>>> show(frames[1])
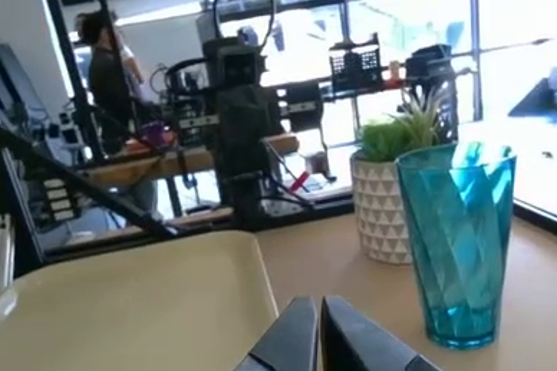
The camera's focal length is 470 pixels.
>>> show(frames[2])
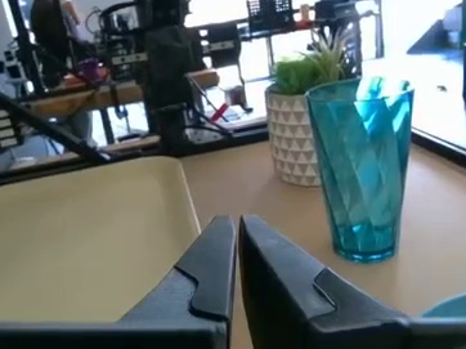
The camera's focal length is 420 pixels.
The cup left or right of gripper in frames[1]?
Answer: right
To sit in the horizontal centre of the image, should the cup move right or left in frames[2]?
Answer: left
